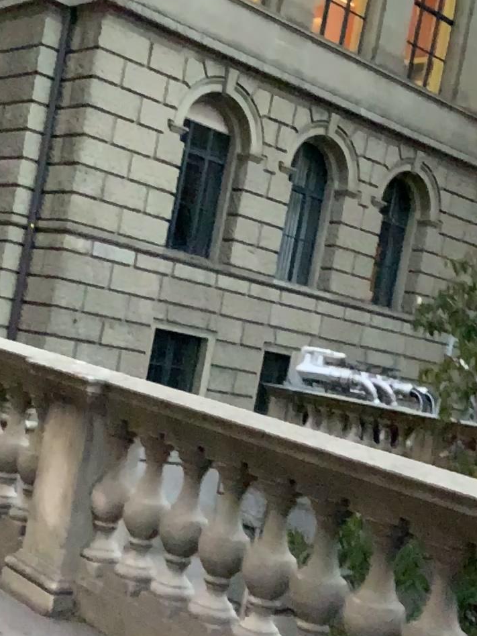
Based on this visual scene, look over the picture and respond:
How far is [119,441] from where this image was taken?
4.54 metres

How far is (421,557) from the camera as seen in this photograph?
135 inches

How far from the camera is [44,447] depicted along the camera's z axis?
4768 mm

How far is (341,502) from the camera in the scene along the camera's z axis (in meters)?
3.69

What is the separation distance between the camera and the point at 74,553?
461cm

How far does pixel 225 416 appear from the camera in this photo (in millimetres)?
3948

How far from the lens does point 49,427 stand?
15.6ft
